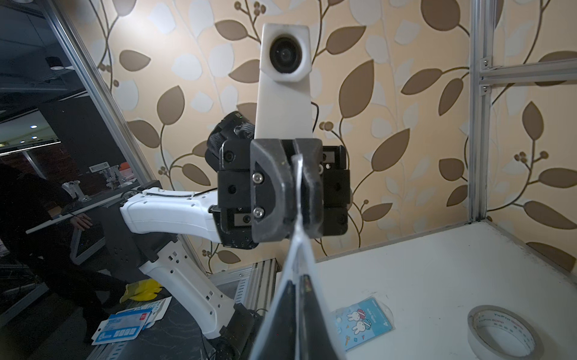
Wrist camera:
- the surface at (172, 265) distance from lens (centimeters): 38.0
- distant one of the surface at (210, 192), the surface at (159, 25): surface at (159, 25)
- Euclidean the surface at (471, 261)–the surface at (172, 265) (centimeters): 72.5
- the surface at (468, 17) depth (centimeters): 53.4
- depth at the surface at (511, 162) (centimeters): 55.7
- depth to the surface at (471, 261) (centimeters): 54.1
